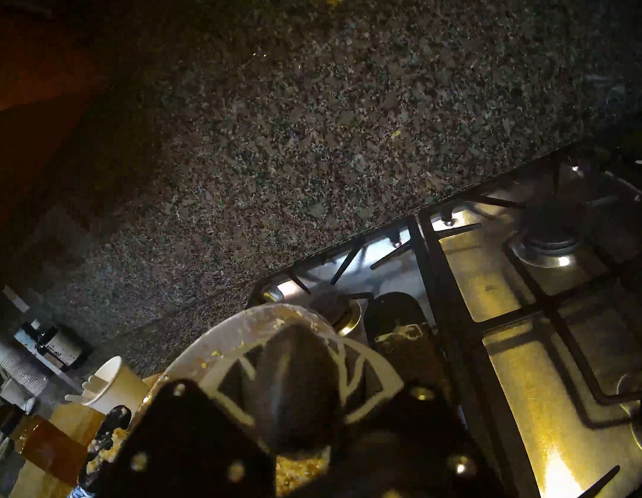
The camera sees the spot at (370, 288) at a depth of 38.8 cm.
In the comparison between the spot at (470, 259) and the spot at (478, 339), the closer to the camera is the spot at (478, 339).
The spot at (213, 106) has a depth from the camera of 43.9 cm.
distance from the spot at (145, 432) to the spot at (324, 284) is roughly 38.8 cm
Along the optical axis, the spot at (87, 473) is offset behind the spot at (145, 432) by 11.1 cm.
